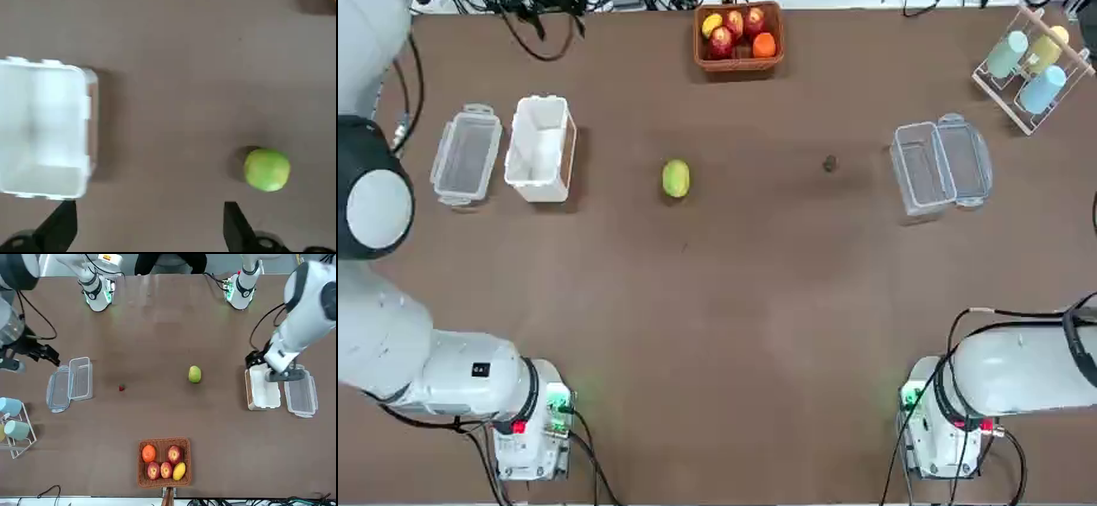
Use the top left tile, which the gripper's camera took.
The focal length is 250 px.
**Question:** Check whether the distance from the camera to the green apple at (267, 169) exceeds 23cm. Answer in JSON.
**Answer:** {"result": true}

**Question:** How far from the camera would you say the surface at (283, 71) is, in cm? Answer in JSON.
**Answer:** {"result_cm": 48.1}

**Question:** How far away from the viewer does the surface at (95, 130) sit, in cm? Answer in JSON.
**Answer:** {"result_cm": 47.8}

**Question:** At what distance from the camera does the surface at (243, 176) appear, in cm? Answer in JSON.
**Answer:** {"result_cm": 53.2}

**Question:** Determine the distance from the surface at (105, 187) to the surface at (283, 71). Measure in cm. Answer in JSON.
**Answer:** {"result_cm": 42.9}

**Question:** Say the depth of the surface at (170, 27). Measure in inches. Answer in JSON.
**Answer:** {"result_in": 18.0}

